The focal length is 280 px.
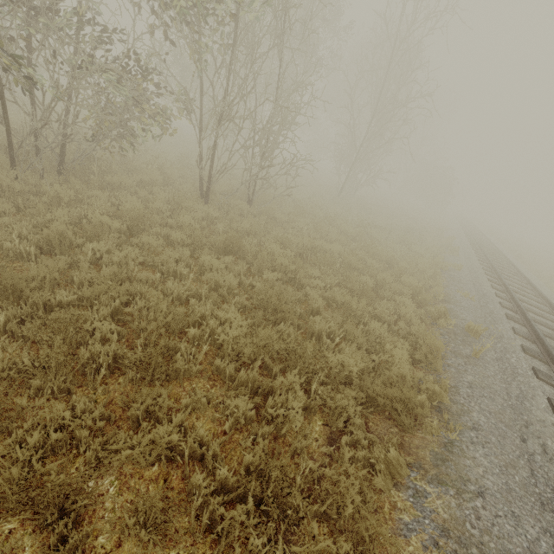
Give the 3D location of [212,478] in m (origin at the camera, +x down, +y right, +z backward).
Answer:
(2.00, -0.64, -2.75)

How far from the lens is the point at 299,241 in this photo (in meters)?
8.38

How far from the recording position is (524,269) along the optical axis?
1752 centimetres

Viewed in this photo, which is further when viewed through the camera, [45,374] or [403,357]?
[403,357]

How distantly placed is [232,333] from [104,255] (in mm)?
2941

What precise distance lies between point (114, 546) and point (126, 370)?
5.18 ft

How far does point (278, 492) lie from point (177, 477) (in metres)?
0.98

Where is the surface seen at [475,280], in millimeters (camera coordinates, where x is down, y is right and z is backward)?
(118, 7732, -10781)

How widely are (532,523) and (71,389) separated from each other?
4.94m

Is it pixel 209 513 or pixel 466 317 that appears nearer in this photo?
pixel 209 513

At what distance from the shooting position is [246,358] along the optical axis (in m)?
3.92

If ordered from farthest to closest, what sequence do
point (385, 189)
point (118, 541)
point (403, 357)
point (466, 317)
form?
point (385, 189) > point (466, 317) > point (403, 357) > point (118, 541)

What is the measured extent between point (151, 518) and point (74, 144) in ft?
35.7

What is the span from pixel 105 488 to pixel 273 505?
1.49m

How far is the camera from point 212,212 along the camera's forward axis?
26.7 feet

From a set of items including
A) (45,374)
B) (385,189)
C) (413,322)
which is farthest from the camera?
(385,189)

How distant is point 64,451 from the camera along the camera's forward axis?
2244 millimetres

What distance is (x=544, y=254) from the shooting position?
31438 mm

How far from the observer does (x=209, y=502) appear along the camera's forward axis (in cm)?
235

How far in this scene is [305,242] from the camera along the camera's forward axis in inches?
327

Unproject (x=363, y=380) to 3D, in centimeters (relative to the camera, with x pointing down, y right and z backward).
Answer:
(154, 130, -413)

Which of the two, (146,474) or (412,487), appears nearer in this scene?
(146,474)

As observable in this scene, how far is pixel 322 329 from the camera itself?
5.04m
